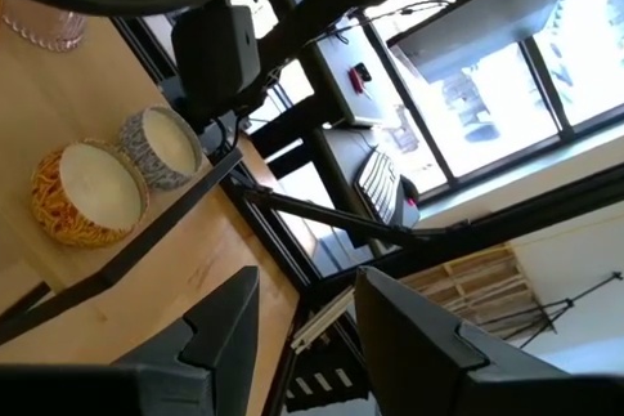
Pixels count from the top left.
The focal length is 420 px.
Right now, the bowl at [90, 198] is 15.8 centimeters from the gripper tips.
